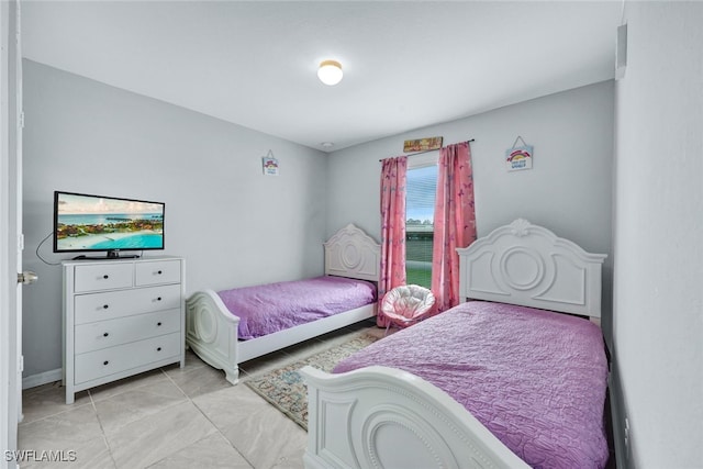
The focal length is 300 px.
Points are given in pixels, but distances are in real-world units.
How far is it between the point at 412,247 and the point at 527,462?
2949mm

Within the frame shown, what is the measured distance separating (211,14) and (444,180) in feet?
8.36

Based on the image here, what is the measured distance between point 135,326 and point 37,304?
738 millimetres

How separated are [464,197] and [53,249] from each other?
3619 millimetres

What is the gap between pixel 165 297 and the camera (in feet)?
8.39

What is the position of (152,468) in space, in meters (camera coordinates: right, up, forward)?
(-1.05, -1.23, 1.57)

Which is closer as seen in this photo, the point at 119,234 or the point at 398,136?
the point at 119,234

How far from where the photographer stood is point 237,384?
2.40m

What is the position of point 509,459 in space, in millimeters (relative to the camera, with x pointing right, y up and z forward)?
(458, -654, 865)

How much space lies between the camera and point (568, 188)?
8.59 ft

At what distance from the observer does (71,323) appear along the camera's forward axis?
2.10 metres

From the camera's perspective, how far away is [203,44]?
2.04 m

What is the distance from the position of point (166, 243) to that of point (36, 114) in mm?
1348

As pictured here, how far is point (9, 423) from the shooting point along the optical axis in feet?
3.61

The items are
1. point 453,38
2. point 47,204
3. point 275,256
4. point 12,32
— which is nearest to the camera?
point 12,32

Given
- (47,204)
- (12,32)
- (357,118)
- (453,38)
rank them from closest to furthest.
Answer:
1. (12,32)
2. (453,38)
3. (47,204)
4. (357,118)

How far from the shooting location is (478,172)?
314 centimetres

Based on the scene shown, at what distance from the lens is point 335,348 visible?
3121mm

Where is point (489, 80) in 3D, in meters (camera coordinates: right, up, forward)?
(1.14, 1.27, 2.46)

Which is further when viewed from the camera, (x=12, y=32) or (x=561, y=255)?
(x=561, y=255)

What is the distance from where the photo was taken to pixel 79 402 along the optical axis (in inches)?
83.0

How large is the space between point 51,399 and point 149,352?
2.05 feet

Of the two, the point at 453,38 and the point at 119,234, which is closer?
the point at 453,38
